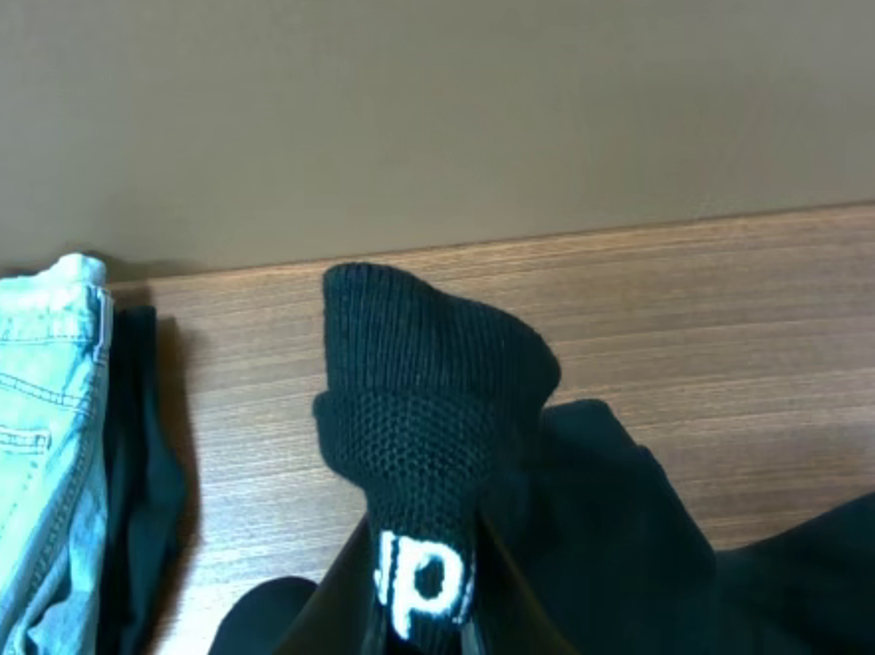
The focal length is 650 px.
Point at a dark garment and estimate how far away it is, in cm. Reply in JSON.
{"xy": [141, 465], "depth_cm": 44.5}
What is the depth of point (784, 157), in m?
0.46
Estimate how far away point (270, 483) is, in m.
0.46
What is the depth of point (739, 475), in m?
0.42
